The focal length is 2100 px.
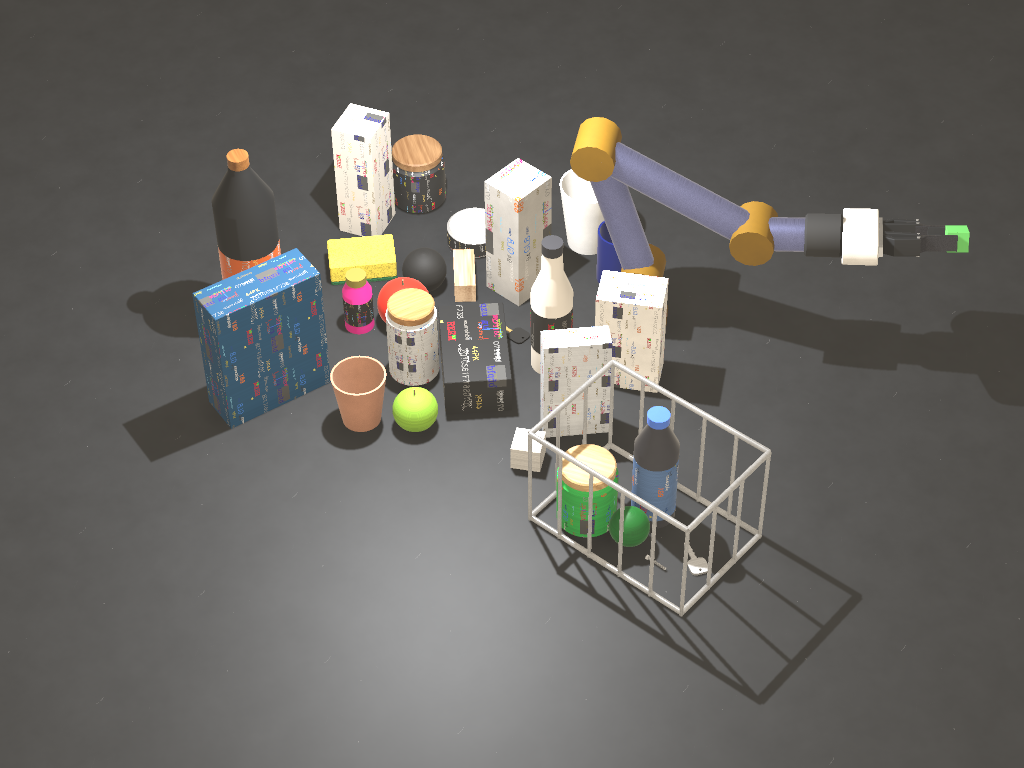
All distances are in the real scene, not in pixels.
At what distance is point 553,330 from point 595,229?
1.216ft

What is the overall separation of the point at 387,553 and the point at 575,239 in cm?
65.3

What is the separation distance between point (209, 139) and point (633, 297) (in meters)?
0.886

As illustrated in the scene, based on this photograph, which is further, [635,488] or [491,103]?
[491,103]

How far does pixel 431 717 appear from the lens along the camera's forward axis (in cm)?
261.6

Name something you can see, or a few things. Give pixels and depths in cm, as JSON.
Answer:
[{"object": "block", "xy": [464, 275], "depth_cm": 314.1}, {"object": "bottle", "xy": [357, 302], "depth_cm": 305.6}]

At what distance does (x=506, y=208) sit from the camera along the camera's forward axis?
3.025 metres

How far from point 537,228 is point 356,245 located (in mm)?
296

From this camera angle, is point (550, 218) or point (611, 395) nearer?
point (611, 395)

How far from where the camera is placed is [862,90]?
3506mm

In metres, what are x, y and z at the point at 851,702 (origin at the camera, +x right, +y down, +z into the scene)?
(0.424, 0.398, 2.627)

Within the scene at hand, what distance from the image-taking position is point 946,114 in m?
3.459

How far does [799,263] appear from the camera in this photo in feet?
10.512

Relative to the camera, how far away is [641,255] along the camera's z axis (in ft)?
9.831

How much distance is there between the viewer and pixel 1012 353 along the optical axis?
10.049ft

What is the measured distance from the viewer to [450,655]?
105.65 inches

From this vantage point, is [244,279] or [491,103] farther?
[491,103]

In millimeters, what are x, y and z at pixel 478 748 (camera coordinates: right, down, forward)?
(-41, 447, 2583)
